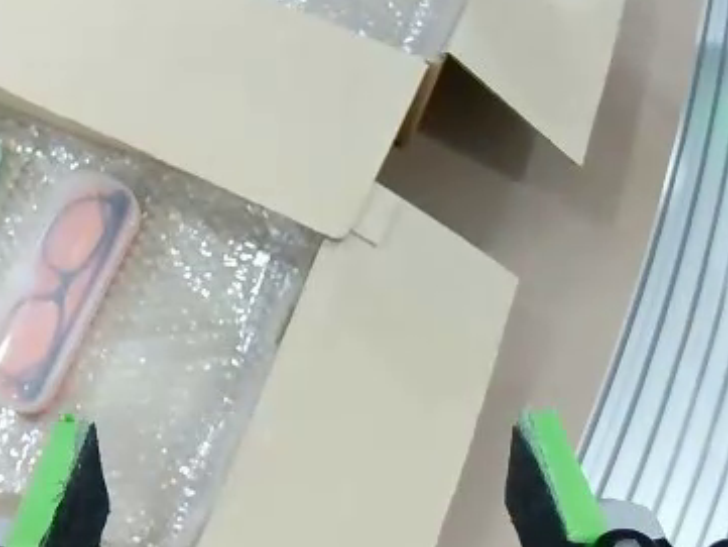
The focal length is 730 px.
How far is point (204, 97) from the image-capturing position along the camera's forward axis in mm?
395

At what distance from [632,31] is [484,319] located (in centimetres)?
34.0

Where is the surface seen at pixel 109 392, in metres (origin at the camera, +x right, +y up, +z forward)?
(-0.157, -0.076, 0.434)

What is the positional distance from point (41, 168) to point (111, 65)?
118 millimetres

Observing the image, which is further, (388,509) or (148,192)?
(148,192)

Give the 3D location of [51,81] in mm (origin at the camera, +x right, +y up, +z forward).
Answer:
(-178, 110, 382)

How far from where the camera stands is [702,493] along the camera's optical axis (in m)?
0.598

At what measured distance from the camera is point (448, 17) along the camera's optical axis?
1.656 ft

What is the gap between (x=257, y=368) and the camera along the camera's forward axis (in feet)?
1.463

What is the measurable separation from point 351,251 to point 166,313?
0.147 m

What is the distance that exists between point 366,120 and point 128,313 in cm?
19.5

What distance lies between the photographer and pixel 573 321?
0.492 m

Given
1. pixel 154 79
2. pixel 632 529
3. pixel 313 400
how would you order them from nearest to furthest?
pixel 632 529
pixel 313 400
pixel 154 79

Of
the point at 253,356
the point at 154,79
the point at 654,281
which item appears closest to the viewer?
the point at 154,79

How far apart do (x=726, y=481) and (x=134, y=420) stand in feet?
1.705

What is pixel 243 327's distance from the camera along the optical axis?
1.506ft

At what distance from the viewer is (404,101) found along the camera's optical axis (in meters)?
0.413

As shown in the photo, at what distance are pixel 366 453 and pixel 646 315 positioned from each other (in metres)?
0.383

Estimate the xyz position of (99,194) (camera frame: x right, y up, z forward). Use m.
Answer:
(-0.175, 0.052, 0.462)

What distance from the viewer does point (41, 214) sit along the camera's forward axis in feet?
1.526

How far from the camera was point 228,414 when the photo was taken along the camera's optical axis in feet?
1.436

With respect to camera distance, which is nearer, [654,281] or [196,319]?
[196,319]
